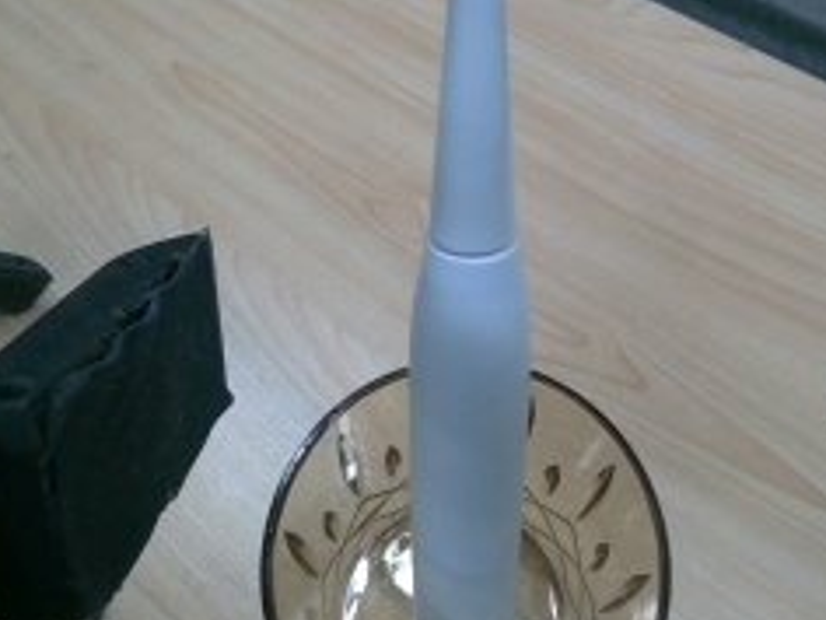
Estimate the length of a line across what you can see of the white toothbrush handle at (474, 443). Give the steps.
True span ≈ 2.1 cm
Opposite edges: (414, 443), (523, 443)
Apparent span = 523 − 414 = 109 px
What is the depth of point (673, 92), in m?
0.353
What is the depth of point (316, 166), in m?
0.321
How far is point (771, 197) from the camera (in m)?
0.321
